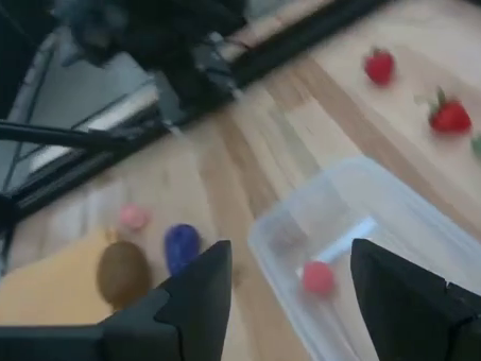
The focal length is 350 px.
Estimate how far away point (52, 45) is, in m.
4.495
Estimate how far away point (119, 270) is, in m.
0.341
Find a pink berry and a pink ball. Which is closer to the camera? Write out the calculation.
Pink berry: pixel (318, 275), depth ≈ 27.3 cm
Pink ball: pixel (134, 217), depth ≈ 41.5 cm
Compare the depths: 27.3 < 41.5
Answer: pink berry
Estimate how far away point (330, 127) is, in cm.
39.9
